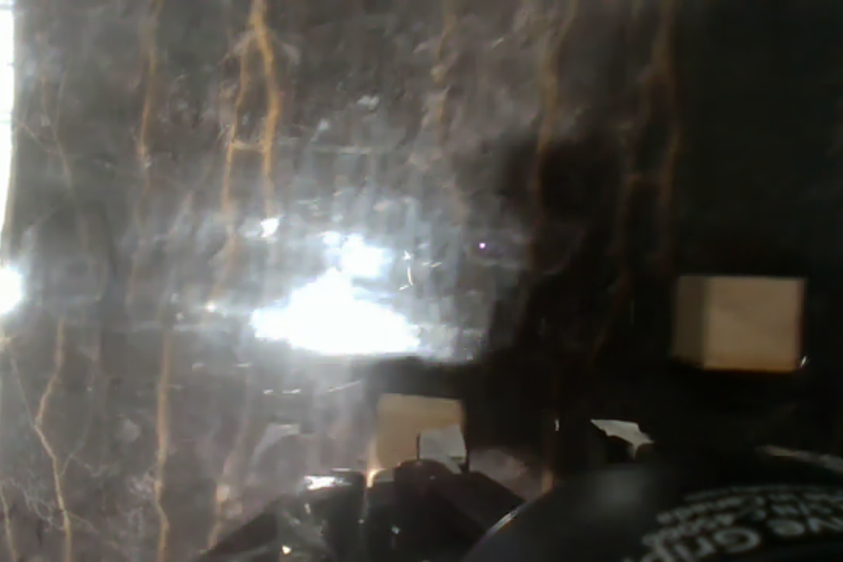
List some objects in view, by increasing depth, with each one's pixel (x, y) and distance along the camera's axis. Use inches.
beige wooden block: [743, 323]; 9.1 in
beige wooden block: [400, 419]; 10.2 in

